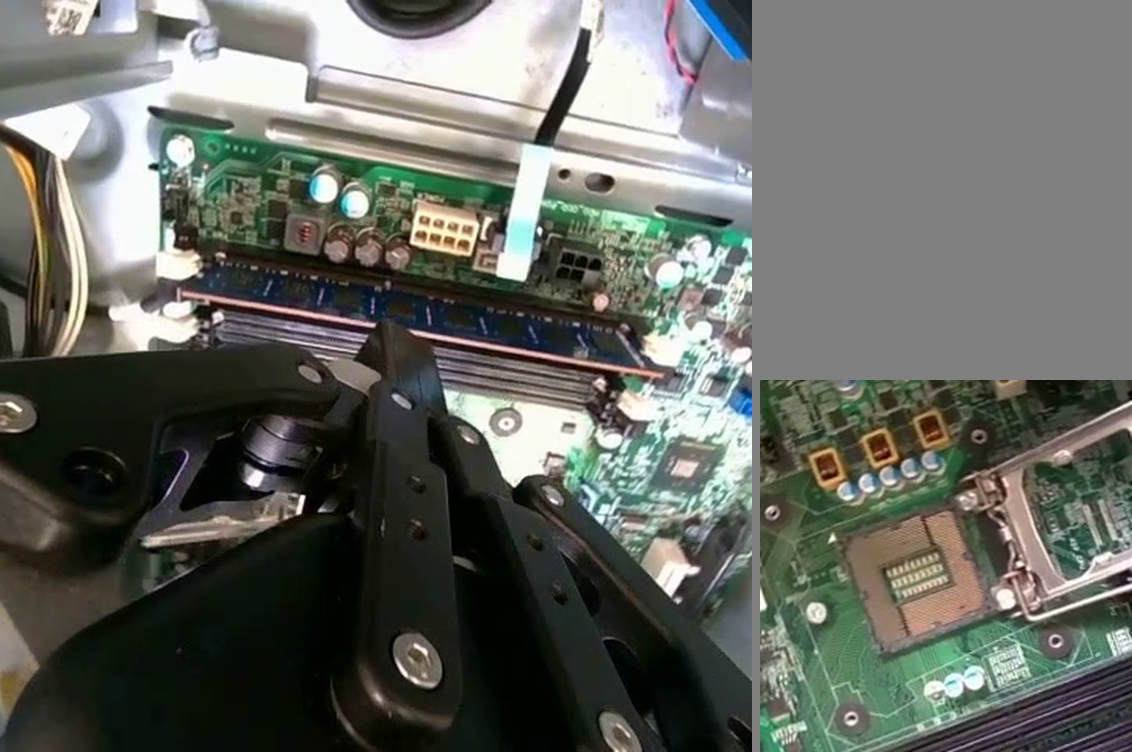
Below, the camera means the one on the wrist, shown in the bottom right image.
I'm wondering whether the open processor socket seen at <919, 575> is less wide than 6 cm.
yes
